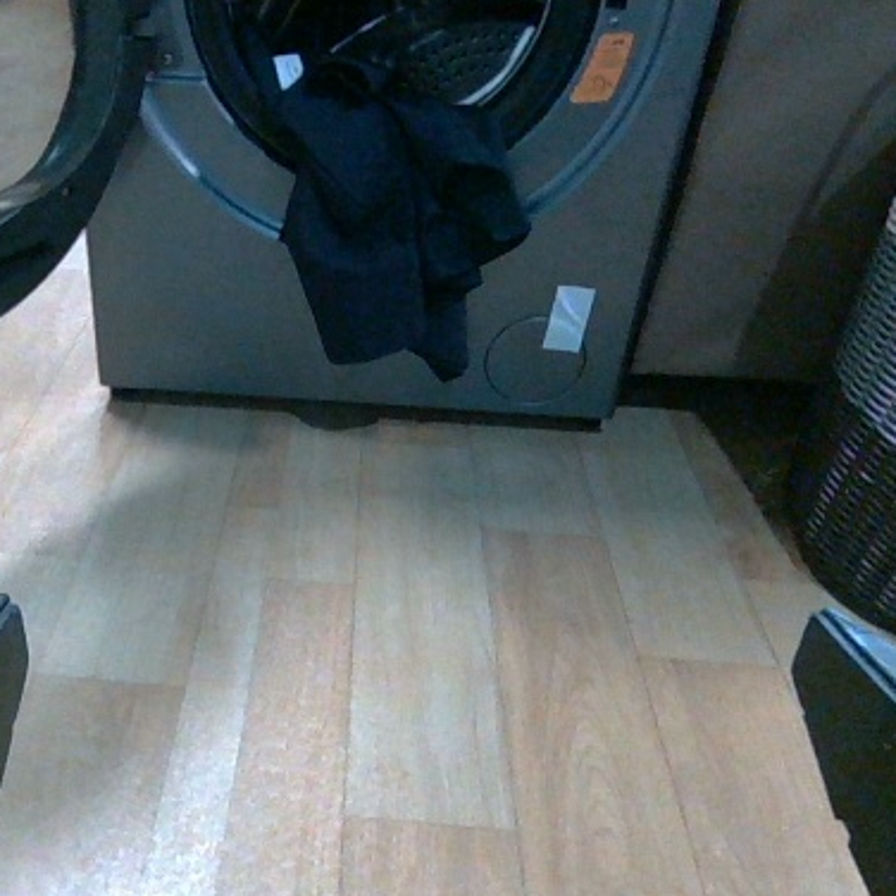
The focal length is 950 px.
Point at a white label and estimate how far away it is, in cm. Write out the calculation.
Position in the image: (577, 301)
Edges: (561, 350), (578, 286)
Span in pixels = √((578 - 561)² + (350 - 286)²) = 66 px
True span ≈ 7.9 cm
Distance from the camera = focal length × true span / span in pixels = 950 × 7.9 / 66 = 113.7 cm
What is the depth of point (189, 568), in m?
0.929
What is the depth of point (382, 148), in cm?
90.9
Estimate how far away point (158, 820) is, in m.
0.695
